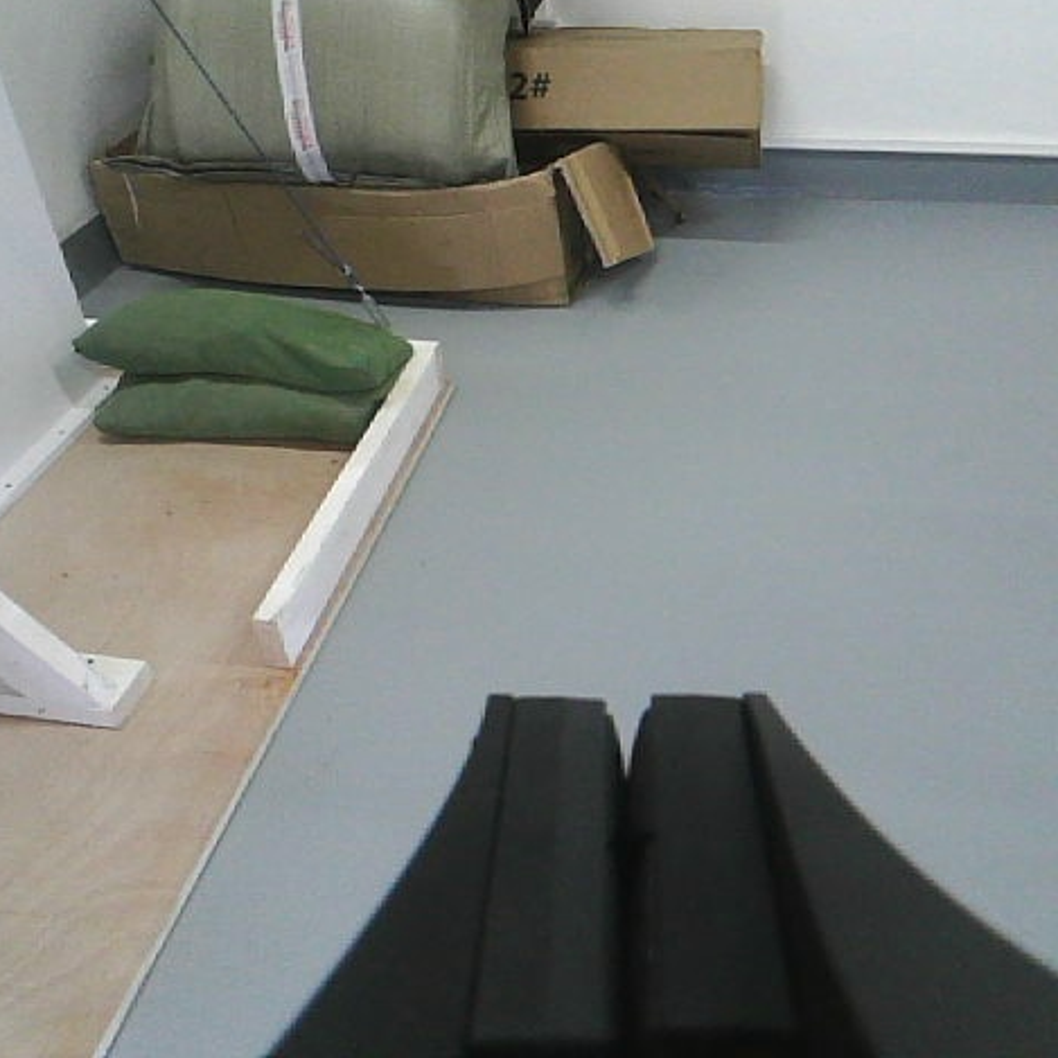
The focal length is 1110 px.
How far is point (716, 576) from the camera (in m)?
1.464
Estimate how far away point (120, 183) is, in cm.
206.8
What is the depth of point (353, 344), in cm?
164.5
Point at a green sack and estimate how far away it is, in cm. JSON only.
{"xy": [204, 330], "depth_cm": 165.1}
